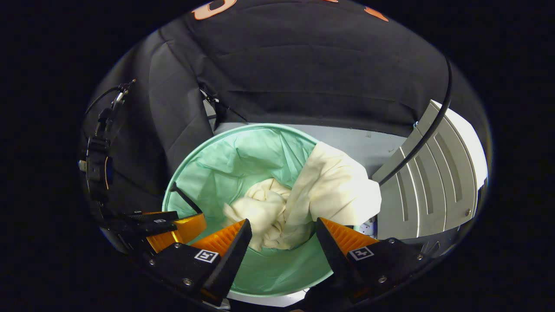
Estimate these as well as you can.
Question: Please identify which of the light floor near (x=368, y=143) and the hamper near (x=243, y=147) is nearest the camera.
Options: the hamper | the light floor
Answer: the hamper

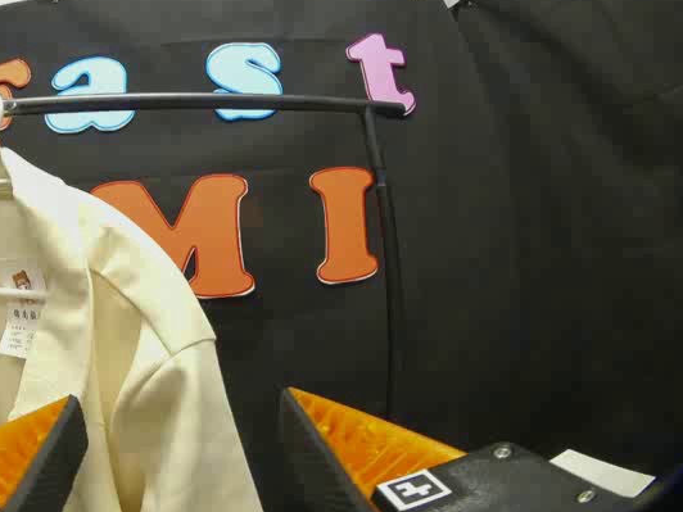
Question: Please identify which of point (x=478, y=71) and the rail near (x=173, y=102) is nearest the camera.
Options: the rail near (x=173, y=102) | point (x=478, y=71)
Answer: the rail near (x=173, y=102)

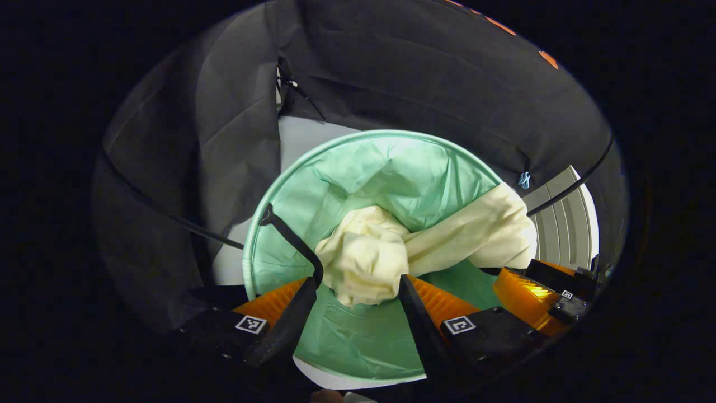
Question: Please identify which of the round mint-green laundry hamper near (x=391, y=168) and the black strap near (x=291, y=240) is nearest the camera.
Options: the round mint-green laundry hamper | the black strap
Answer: the black strap

